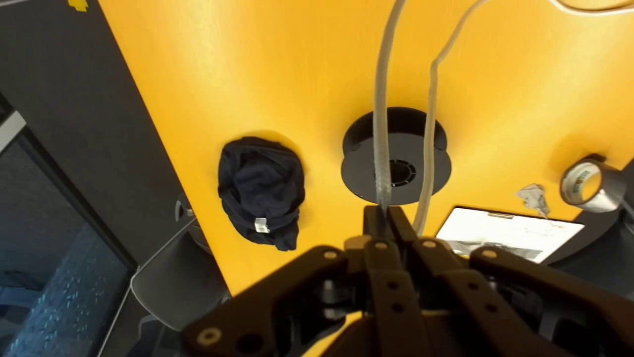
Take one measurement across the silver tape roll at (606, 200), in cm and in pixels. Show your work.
True span ~ 8.8 cm
Opposite edges: (585, 209), (602, 163)
Apparent span = sqrt((602 - 585)**2 + (209 - 163)**2) = 49 px
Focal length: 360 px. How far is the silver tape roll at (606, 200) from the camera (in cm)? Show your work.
Distance from the camera = focal length * true span / apparent span = 360 * 8.8 / 49 = 64.7 cm
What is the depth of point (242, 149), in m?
0.740
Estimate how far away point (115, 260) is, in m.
3.417
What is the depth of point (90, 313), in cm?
318.6
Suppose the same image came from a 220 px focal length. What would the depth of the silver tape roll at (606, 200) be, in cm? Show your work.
Distance from the camera = focal length * true span / apparent span = 220 * 8.8 / 49 = 39.5 cm
